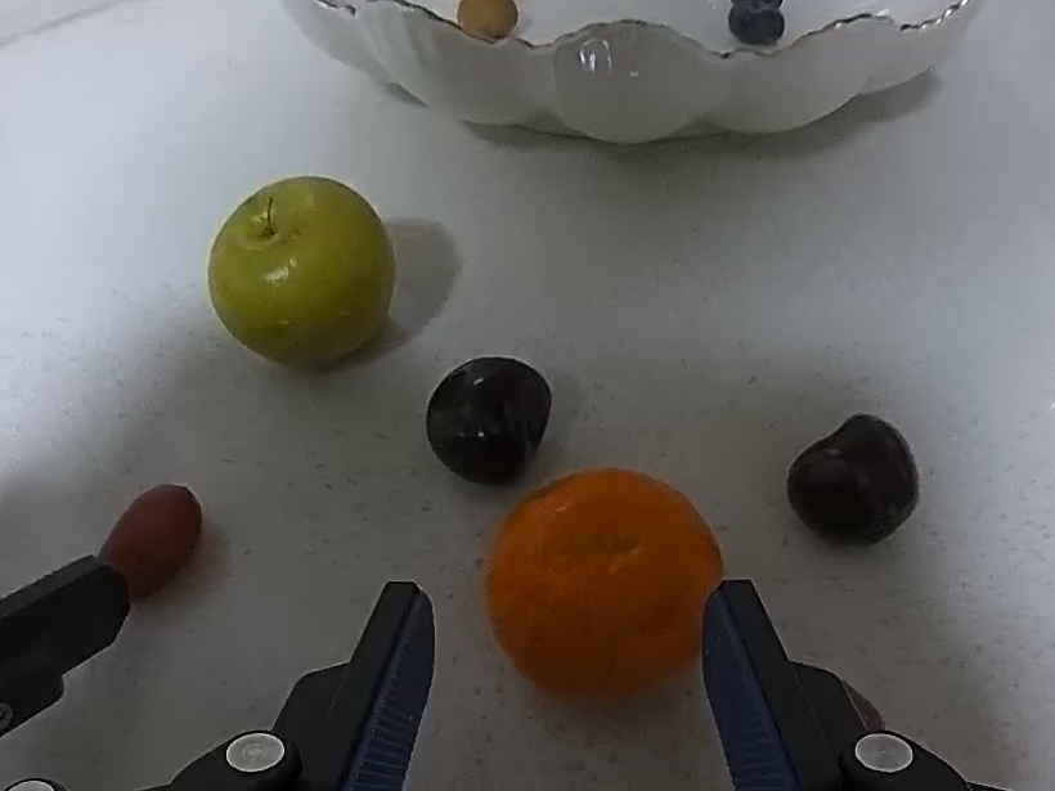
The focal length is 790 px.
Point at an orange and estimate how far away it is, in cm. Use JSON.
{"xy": [598, 579], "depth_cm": 13.6}
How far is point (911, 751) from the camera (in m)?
0.07
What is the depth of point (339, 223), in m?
0.18
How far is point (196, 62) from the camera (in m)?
0.32
